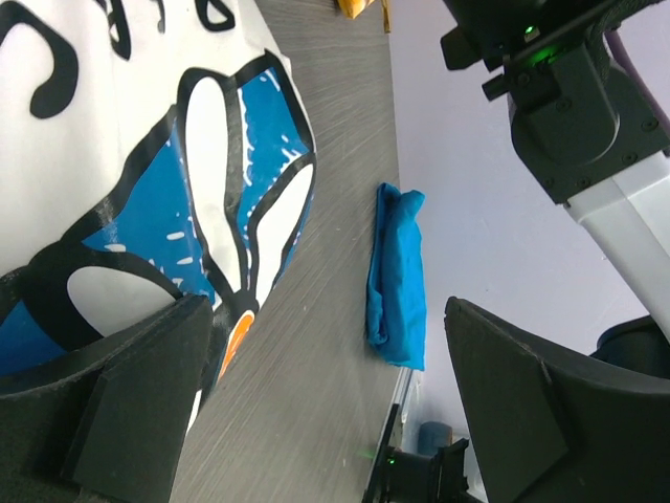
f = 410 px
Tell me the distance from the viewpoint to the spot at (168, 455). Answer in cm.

11.1

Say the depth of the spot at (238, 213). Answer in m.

0.176

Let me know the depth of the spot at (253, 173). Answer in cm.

18.2

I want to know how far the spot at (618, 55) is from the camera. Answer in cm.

19.3

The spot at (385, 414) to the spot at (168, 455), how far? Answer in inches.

20.1

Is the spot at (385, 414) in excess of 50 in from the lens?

no

